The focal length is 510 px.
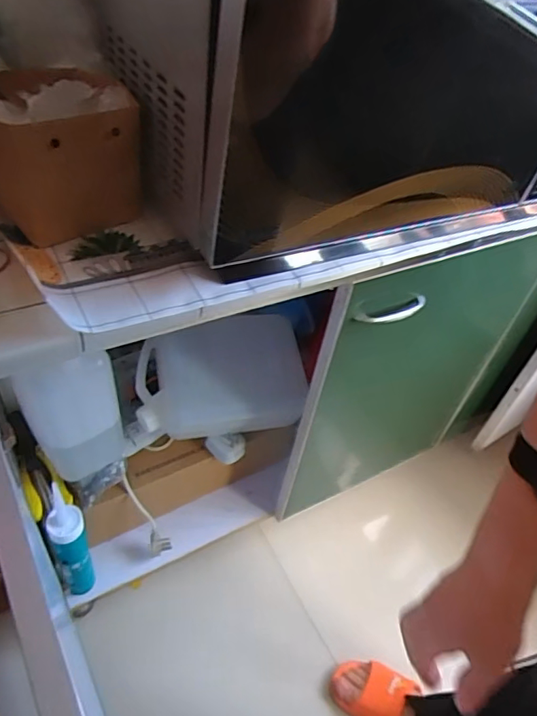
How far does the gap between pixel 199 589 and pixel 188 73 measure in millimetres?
896

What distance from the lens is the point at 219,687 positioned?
0.914 metres

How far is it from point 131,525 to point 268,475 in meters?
0.280

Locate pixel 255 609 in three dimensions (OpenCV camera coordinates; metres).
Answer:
(-0.026, 0.484, 1.009)

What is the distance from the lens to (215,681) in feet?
3.014

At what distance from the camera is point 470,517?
112.2 cm

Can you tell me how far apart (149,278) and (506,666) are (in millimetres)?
410

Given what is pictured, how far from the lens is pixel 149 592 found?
98.4cm

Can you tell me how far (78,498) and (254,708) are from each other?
47.5 centimetres

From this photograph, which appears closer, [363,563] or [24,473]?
[24,473]

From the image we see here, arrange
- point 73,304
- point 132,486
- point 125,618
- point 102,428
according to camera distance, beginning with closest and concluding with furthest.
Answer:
point 73,304
point 102,428
point 132,486
point 125,618

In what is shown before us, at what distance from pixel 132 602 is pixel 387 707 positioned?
0.473 meters

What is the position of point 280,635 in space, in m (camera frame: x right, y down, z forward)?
(0.021, 0.520, 0.988)

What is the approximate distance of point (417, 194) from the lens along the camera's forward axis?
20.25 inches

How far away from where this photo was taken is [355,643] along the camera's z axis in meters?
0.987

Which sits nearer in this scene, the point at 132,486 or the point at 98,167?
the point at 98,167

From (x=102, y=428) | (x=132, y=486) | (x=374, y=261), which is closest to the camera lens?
(x=374, y=261)

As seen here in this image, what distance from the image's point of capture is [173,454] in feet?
2.951

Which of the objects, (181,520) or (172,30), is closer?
(172,30)

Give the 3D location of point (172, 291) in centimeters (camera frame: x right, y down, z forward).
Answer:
(-8.8, -6.1, 45.9)

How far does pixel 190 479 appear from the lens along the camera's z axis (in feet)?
3.046

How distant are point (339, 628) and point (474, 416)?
55.7cm

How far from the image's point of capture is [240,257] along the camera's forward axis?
458 millimetres
